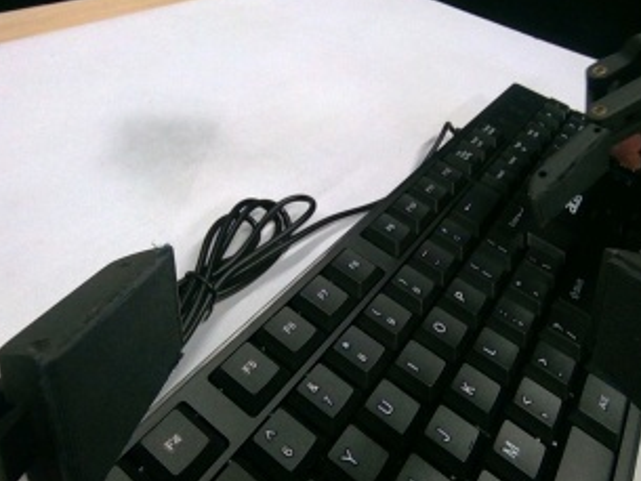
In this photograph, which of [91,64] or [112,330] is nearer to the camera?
[112,330]

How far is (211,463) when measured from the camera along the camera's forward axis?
4.95 inches

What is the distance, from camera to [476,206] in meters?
0.21

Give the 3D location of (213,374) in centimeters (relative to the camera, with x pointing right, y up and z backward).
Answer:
(-3.3, -4.1, -14.2)

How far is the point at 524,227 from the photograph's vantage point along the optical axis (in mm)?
209

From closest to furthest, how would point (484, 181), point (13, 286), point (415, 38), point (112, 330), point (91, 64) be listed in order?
point (112, 330), point (13, 286), point (484, 181), point (91, 64), point (415, 38)

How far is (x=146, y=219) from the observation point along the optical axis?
8.38 inches

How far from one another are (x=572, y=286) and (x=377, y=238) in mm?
86

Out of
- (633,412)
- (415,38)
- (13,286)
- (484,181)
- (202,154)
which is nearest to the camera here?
(633,412)

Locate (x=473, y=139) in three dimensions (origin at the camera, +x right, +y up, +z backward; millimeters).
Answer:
(88, 58, -257)

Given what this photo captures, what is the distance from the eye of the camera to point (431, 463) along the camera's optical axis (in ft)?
0.43

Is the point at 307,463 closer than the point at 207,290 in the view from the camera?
Yes

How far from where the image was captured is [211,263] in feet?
0.60

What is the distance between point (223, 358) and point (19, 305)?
0.283ft

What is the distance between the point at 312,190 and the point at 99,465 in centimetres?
18.3

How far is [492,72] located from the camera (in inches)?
14.42

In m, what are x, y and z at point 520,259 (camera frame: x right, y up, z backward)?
(0.089, -0.008, -0.199)

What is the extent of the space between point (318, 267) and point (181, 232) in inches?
2.78

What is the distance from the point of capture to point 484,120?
280 mm

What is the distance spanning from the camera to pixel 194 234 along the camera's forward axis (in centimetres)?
21.0

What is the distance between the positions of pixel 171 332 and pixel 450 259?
0.418 ft

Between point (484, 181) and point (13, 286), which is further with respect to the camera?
point (484, 181)

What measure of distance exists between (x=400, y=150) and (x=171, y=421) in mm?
199
